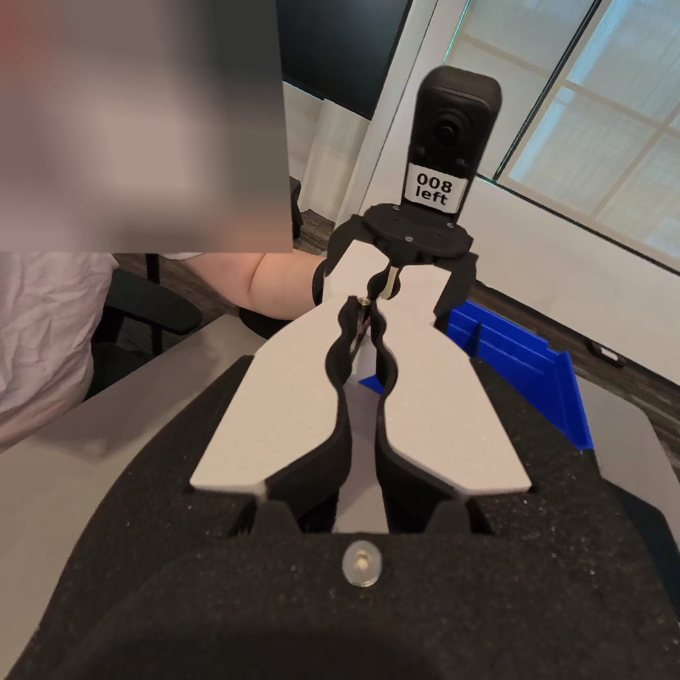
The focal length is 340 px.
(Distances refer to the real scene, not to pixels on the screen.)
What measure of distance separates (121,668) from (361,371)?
0.382 ft

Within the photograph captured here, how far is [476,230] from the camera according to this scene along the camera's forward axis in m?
2.624

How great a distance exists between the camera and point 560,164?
7.421ft

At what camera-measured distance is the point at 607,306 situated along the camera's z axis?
2.506 m

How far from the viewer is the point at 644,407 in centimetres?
222.4

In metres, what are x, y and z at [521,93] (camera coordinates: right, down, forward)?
(1.265, -1.699, 2.161)

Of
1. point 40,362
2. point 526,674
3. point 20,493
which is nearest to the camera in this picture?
point 526,674

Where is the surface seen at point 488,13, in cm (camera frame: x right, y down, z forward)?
(97.8, -212.1, 204.2)

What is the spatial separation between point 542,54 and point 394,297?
2.924 m

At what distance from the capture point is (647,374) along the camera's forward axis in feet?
8.698

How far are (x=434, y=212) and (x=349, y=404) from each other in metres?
0.278

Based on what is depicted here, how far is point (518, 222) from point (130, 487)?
2961 millimetres

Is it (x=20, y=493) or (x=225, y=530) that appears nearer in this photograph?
(x=225, y=530)

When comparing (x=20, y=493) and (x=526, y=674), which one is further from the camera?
(x=20, y=493)

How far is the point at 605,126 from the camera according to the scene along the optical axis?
206.8 centimetres

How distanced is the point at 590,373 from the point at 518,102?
78.25 inches

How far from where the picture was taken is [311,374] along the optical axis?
89 millimetres

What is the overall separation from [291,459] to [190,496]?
1.8cm

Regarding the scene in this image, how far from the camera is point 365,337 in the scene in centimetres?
15.1

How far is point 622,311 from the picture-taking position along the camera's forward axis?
248.3cm

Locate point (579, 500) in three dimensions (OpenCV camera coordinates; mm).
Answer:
(44, 29, 59)

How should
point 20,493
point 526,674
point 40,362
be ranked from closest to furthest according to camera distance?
point 526,674
point 20,493
point 40,362

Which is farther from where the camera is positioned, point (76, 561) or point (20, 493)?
point (20, 493)
